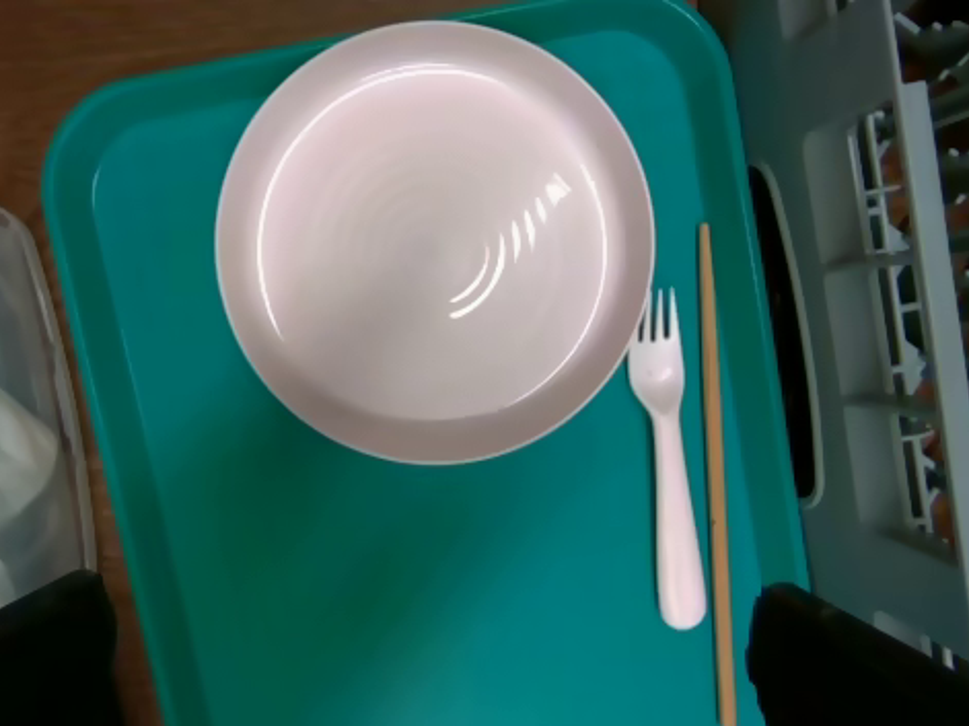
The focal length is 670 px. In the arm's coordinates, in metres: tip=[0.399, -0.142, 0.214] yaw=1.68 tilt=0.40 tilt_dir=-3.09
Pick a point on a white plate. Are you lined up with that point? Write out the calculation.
White plate: pixel (437, 235)
Where the gripper would land: (419, 420)
Error right in the picture ≈ 0.007 m
Error up in the picture ≈ 0.083 m
Picture right, in the arm's axes = (cos(yaw), sin(yaw)) = (cos(1.68), sin(1.68)) = (-0.109, 0.994)
Picture up, in the arm's axes = (-sin(yaw), cos(yaw)) = (-0.994, -0.109)
Move = error right × picture right + error up × picture up = 0.007 × (-0.109, 0.994) + 0.083 × (-0.994, -0.109) = (-0.083, -0.002) m
Goal = tip + move = (0.399, -0.142) + (-0.083, -0.002) = (0.316, -0.144) m
Length of the move = √((-0.083)² + (-0.002)²) = 0.083 m
Lined up (within 0.02 m)? 0.083 ≥ 0.02, so no
